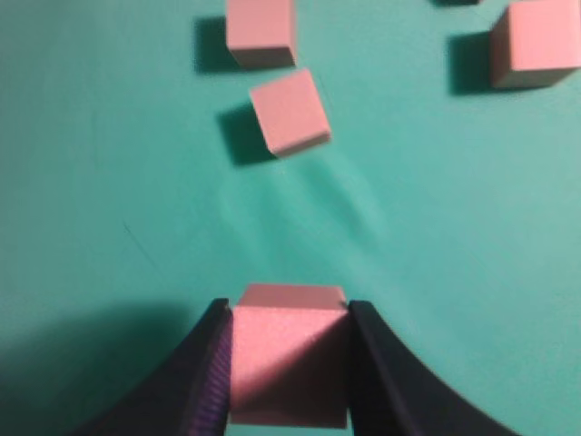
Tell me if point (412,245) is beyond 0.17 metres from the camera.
yes
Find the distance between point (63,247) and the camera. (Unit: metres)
0.251 metres
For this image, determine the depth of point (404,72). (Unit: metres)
0.234 metres
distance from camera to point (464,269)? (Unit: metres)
0.227 metres
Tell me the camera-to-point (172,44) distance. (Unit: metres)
0.248 metres
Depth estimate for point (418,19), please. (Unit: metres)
0.234 metres
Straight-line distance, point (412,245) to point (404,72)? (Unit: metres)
0.091 metres
